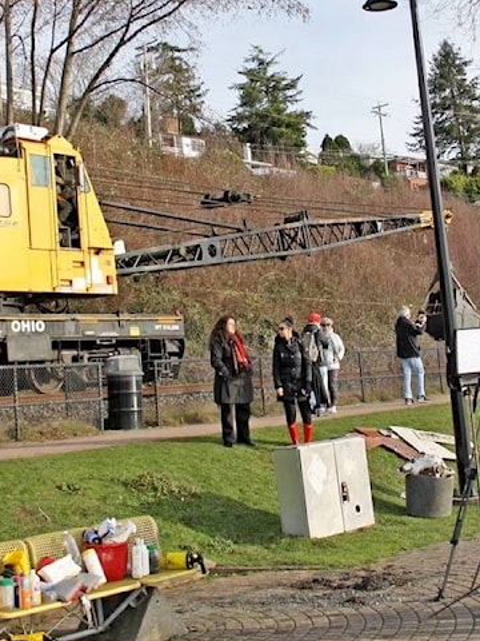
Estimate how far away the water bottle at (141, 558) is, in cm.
774.6
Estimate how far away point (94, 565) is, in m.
7.535
